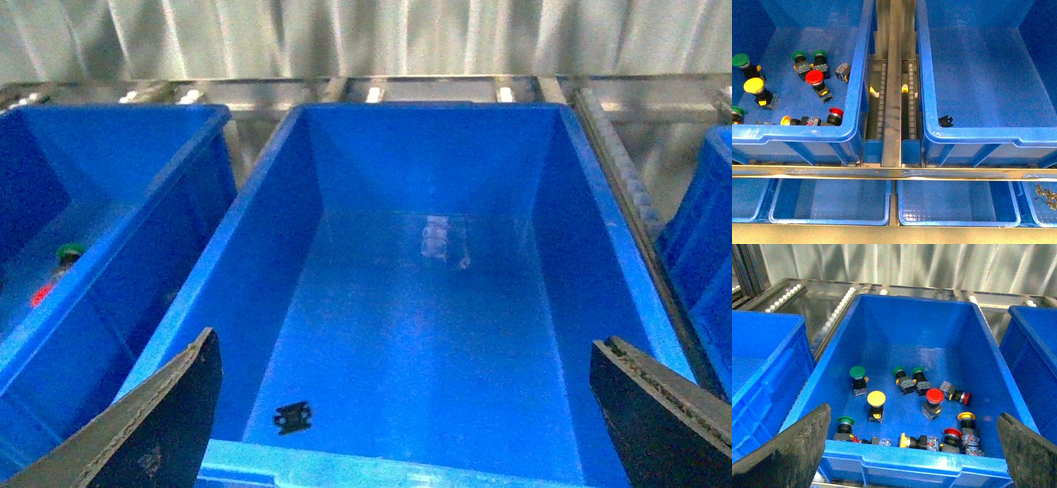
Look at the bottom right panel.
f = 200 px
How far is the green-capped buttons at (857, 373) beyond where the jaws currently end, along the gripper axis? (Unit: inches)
about 14.2 inches
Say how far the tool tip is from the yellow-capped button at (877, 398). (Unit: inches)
about 14.0 inches
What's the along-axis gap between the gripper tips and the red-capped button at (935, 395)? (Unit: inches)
about 11.3 inches
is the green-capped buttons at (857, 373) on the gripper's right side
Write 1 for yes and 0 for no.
0
